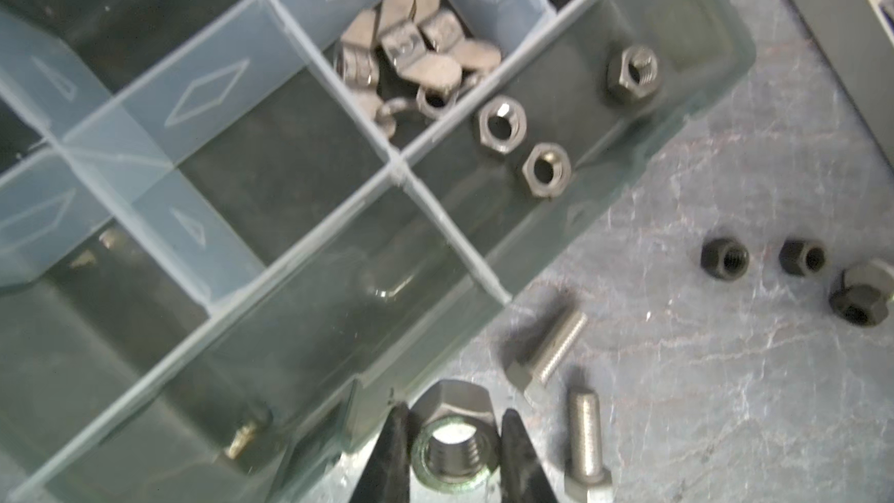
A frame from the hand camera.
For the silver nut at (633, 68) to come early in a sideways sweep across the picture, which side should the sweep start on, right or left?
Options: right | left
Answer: right
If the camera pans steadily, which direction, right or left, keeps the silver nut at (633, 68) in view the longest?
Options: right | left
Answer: right
